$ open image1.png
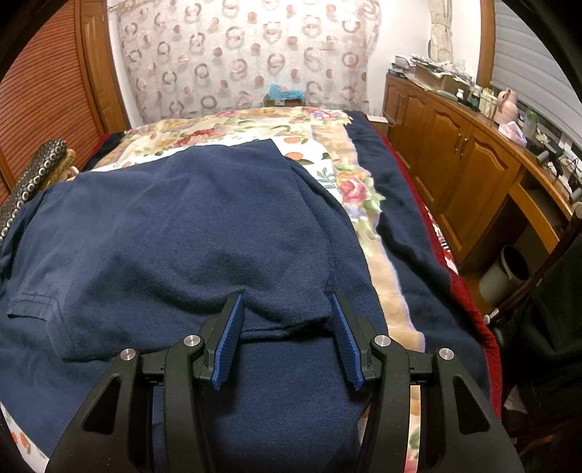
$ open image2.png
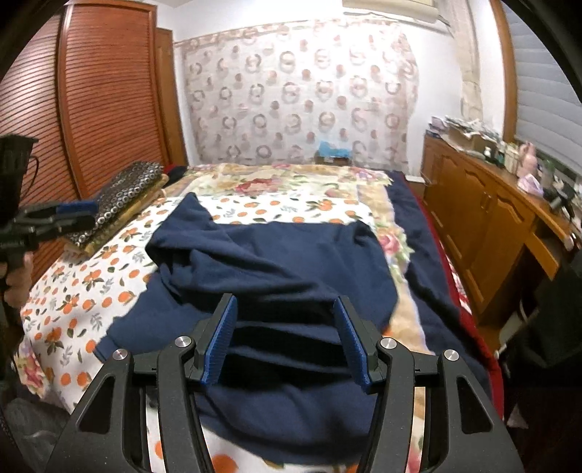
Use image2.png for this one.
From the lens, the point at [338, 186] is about 117.9 cm away.
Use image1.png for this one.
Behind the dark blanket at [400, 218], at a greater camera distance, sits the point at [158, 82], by 88.7 cm.
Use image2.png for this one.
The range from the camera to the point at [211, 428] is 12.8 cm.
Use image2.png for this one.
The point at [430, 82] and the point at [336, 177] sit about 151.3 cm from each other.
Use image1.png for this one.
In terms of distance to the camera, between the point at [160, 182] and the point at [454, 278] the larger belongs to the point at [454, 278].
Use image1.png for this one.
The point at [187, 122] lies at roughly 113.8 cm from the camera.
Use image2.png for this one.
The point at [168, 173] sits 129.4 cm from the camera.
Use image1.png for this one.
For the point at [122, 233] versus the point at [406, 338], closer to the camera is the point at [122, 233].
